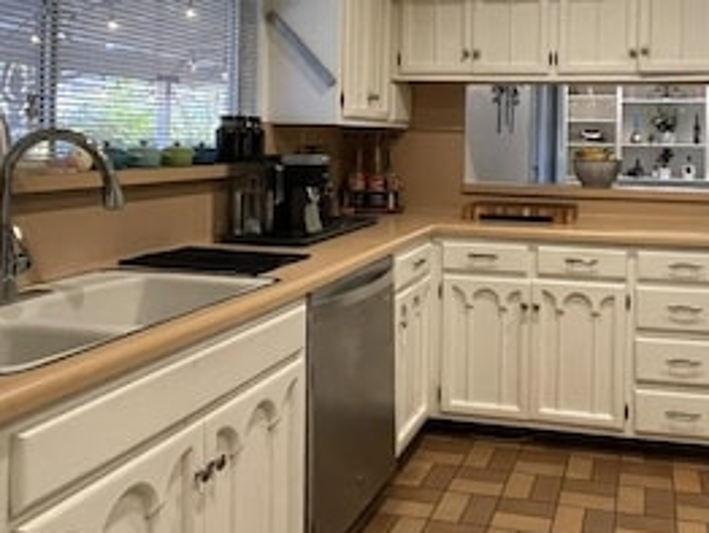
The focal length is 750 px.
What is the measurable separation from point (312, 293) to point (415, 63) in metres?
1.76

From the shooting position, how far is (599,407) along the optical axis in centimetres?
298

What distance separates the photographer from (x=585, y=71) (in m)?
3.08

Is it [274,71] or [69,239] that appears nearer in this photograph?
[69,239]

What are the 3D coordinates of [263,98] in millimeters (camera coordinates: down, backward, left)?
(-691, -3068, 343)

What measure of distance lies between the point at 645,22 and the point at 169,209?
6.74 feet

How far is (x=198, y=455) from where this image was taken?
1640mm

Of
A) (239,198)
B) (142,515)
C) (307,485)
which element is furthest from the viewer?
(239,198)

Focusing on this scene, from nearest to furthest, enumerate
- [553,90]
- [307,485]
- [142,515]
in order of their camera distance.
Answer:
[142,515], [307,485], [553,90]

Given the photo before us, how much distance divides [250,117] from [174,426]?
1640 millimetres

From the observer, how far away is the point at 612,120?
14.0 ft

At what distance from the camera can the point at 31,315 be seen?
1.84m

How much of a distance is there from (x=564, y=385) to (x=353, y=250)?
1.14 meters

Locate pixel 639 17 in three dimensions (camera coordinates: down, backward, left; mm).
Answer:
(-1076, -2961, -1238)

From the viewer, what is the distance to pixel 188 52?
269cm

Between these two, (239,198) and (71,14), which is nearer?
(71,14)

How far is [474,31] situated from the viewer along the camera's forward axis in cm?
329

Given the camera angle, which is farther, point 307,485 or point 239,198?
point 239,198

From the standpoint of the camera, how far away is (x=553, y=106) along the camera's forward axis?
360 cm

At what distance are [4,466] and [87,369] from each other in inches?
6.6

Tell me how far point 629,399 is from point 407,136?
5.41ft

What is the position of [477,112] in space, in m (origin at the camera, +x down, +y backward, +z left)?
(-0.76, -3.54, -0.61)

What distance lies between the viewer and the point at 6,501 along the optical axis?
1234mm
